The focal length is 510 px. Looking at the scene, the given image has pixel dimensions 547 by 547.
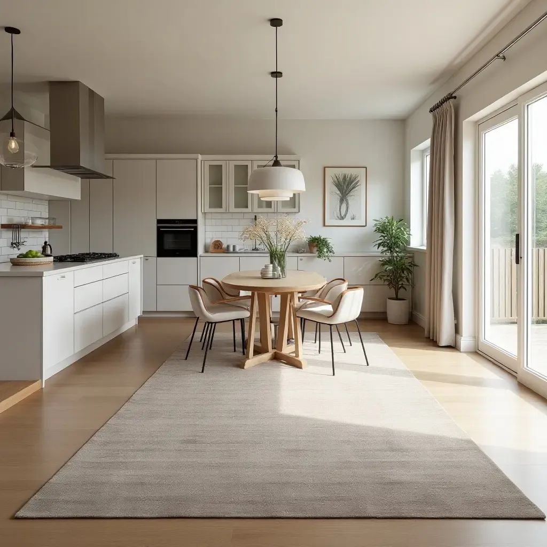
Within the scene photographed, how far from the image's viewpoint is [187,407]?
3381 millimetres

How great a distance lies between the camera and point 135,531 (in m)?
1.97

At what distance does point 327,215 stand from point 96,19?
14.1 ft

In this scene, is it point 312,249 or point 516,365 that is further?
point 312,249

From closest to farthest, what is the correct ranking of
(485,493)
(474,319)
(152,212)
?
(485,493)
(474,319)
(152,212)

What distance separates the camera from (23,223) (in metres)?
5.95

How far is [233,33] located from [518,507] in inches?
150

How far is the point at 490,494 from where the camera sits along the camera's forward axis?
2.21 m

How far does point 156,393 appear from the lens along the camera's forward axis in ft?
12.0

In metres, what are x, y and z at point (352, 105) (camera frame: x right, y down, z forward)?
(1.01, -2.15, 6.54)

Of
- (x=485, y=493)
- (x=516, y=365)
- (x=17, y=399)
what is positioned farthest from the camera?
(x=516, y=365)

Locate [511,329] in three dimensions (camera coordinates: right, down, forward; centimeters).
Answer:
(201, 47, 433)

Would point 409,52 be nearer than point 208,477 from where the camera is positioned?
No

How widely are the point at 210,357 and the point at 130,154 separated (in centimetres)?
361

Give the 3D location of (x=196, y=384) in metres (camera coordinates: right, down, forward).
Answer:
(-0.59, 0.85, 3.92)

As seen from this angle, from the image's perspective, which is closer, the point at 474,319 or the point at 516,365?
the point at 516,365

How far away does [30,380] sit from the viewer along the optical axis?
3820 millimetres

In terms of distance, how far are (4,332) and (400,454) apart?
293 centimetres

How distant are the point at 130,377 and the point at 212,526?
2.32 meters

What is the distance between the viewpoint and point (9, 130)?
4703mm

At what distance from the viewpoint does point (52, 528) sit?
6.52 ft

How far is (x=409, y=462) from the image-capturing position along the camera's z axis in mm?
2541

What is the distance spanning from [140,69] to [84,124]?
2.95 ft
